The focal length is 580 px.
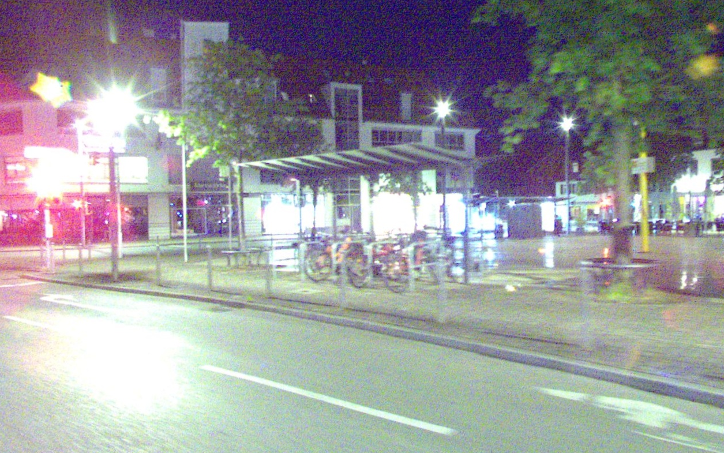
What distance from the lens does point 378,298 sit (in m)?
9.82

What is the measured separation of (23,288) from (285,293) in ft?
26.7

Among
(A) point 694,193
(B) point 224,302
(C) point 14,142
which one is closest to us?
(B) point 224,302

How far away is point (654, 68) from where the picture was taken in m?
9.06

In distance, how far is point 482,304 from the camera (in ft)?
28.4

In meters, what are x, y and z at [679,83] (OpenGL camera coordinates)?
(5.10, 2.24, -9.25)

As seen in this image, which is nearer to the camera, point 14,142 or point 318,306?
point 318,306

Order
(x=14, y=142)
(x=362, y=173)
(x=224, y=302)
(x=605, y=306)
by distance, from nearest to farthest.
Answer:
(x=605, y=306), (x=224, y=302), (x=362, y=173), (x=14, y=142)

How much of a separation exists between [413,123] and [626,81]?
4883 centimetres

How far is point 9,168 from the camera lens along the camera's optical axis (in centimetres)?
4147

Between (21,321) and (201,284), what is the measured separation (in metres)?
4.26

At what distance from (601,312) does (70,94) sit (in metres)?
43.2

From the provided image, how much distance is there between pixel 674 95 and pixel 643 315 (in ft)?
12.5

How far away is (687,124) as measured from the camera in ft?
31.3

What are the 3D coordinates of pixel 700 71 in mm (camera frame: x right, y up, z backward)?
(5022, 2246, -8575)

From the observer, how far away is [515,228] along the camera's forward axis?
37.2 m

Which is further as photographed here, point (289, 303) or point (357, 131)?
point (357, 131)

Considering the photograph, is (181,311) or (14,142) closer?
(181,311)

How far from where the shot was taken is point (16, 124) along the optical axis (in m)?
41.2

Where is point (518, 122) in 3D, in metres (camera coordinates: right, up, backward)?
(2.81, 1.82, -10.34)

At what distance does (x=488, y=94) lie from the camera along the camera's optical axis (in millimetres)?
10427

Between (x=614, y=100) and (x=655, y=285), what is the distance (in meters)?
3.03

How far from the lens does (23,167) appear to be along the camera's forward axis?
4080cm
